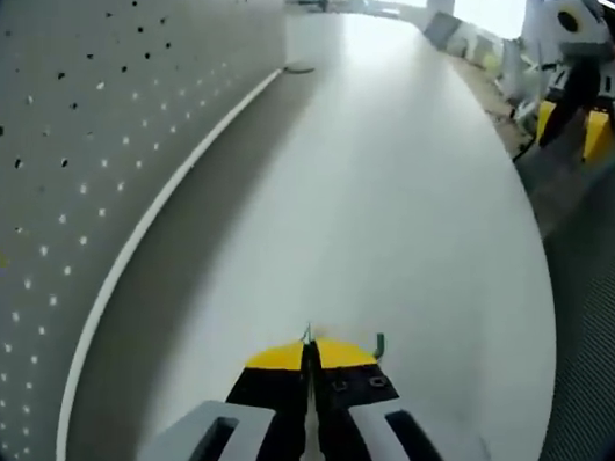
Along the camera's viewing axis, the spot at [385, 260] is 0.170 m out.
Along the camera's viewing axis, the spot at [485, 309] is 0.142 m out.
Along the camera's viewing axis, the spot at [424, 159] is 0.235 m out.
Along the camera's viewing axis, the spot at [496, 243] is 0.174 m out.
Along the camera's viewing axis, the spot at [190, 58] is 0.176 m out.
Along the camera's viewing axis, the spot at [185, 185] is 0.218 m out.
